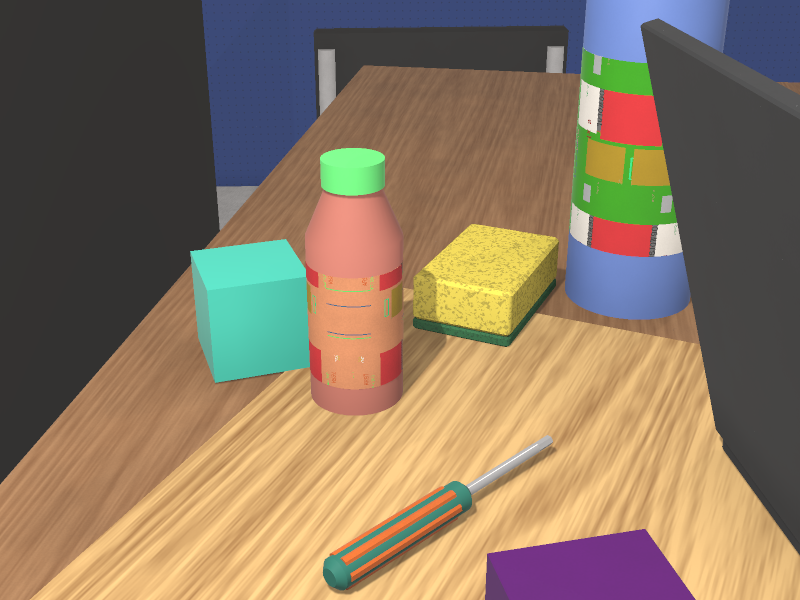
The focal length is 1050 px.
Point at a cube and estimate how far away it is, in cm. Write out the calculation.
Pixel: (251, 309)
Edge pixels: (244, 244), (260, 374)
Size in pixels = √((260 − 244)² + (374 − 244)²) = 131 px
True size ≈ 7.3 cm
Distance from the camera = focal length × true size / size in pixels = 1050 × 7.3 / 131 = 58.5 cm
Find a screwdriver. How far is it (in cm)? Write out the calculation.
Pixel: (412, 525)
Edge pixels: (428, 494), (448, 524)
Size in pixels = √((448 − 428)² + (524 − 494)²) = 36 px
True size ≈ 1.5 cm
Distance from the camera = focal length × true size / size in pixels = 1050 × 1.5 / 36 = 43.8 cm
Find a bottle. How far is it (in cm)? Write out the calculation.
Pixel: (354, 287)
Edge pixels: (354, 148), (354, 415)
Size in pixels = 415 − 148 = 267 px
True size ≈ 13.0 cm
Distance from the camera = focal length × true size / size in pixels = 1050 × 13.0 / 267 = 51.1 cm
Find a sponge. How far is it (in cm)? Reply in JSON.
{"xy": [485, 284], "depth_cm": 57.7}
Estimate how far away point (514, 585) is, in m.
0.327
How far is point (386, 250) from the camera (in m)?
0.485
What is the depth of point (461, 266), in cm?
59.9
